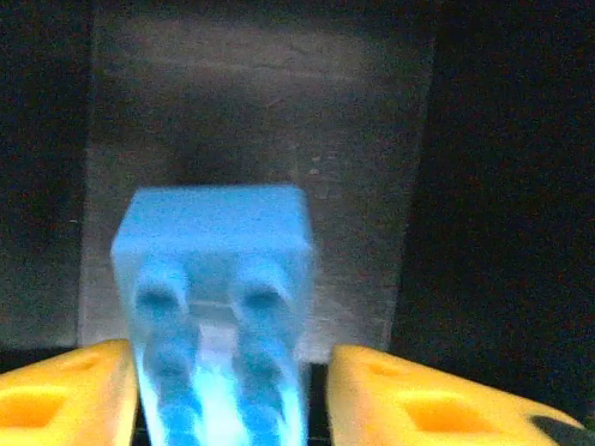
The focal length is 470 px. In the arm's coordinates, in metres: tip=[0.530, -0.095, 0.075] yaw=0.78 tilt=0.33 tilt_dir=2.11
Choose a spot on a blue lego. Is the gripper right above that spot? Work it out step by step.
Blue lego: pixel (214, 249)
Spot straight below the gripper: (233, 365)
Error right in the image ≈ -0.004 m
Error up in the image ≈ 0.027 m
Image right, in the arm's axes = (cos(yaw), sin(yaw)) = (cos(0.78), sin(0.78)) = (0.711, 0.703)
Image up, in the arm's axes = (-sin(yaw), cos(yaw)) = (-0.703, 0.711)
Move = error right × image right + error up × image up = -0.004 × (0.711, 0.703) + 0.027 × (-0.703, 0.711) = (-0.022, 0.016) m
Target = tip + move = (0.530, -0.095) + (-0.022, 0.016) = (0.508, -0.079) m
Distance to move = √((-0.022)² + 0.016²) = 0.027 m
Lined up (within 0.02 m)? 0.027 ≥ 0.02, so no
